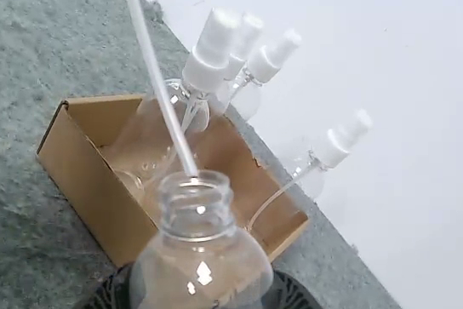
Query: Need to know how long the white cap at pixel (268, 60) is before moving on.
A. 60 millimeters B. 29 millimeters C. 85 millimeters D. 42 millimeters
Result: D. 42 millimeters
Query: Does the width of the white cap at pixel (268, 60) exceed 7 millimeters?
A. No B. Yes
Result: B. Yes
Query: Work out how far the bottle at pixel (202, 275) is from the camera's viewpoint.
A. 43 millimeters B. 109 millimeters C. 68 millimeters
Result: B. 109 millimeters
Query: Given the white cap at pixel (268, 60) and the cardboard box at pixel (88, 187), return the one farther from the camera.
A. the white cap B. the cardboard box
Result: A. the white cap
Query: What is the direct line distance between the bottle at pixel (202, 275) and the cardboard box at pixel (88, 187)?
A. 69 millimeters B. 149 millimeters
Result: B. 149 millimeters
